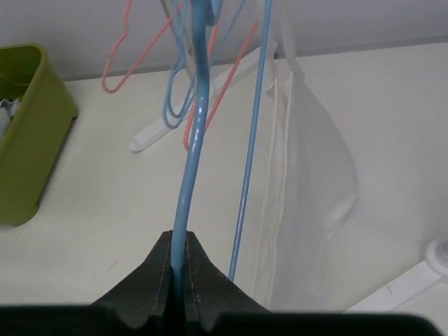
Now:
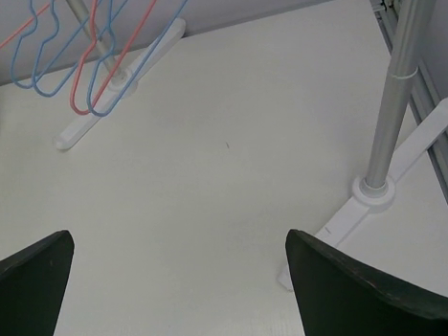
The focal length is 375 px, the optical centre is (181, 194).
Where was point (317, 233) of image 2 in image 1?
[376, 290]
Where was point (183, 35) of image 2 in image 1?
[274, 57]
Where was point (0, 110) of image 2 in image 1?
[82, 102]
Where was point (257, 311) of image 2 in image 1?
out of view
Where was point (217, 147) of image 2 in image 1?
[287, 179]
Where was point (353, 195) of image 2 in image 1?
[426, 259]
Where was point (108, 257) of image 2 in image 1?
hidden
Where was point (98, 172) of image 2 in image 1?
[164, 181]
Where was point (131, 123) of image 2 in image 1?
[205, 138]
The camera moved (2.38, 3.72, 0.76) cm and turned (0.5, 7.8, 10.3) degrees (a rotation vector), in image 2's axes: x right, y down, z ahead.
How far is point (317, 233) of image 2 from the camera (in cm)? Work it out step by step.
In image 1: (376, 290)
Lens distortion: small
Without the rotation = (376, 290) rotated by (-0.5, -7.8, -10.3) degrees = (329, 258)
Parallax in y = 258 - 233 = 25 px
Pixels from centre = 258 - 194 = 64 px
Depth = (focal length * move down - pixels from centre * move ahead) / parallax = (375 * 3.72 - 64 * 0.76) / 25 = (1395 - 48.64) / 25 = 1346.36 / 25 = 53.9 cm
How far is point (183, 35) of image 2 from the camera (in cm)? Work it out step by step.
In image 1: (274, 57)
Lens distortion: small
Without the rotation = (274, 57) rotated by (-0.5, -7.8, -10.3) degrees = (196, 54)
Parallax in y = 54 - 35 = 19 px
Pixels from centre = 54 - 194 = -140 px
Depth = (focal length * move down - pixels from centre * move ahead) / parallax = (375 * 3.72 - (-140) * 0.76) / 19 = (1395 - (-106.4)) / 19 = 1501.4 / 19 = 79.0 cm
